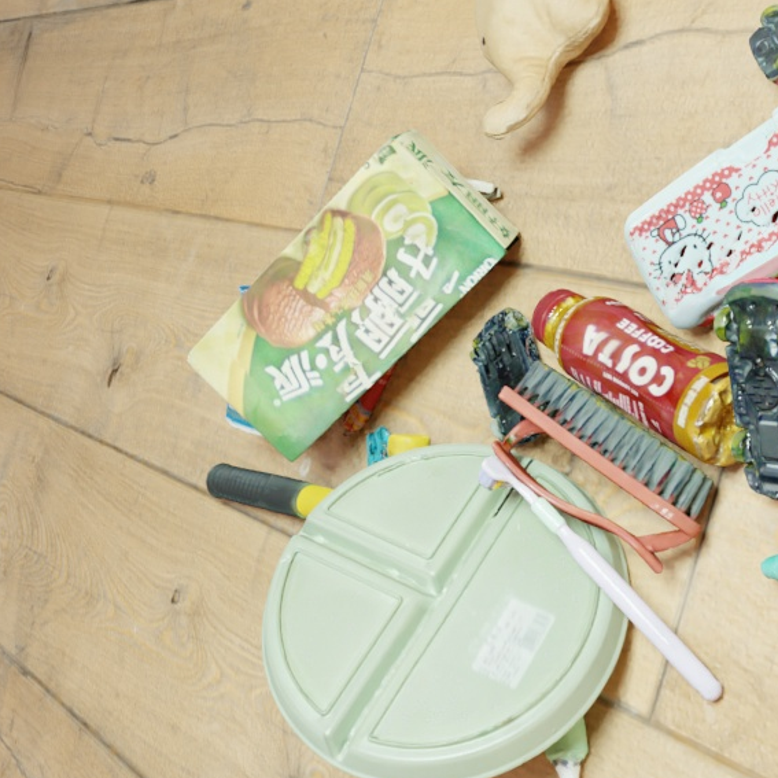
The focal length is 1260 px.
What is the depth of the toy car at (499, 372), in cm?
85.6
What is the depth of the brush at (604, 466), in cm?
74.9
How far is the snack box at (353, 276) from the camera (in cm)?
92.0
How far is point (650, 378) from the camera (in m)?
0.73
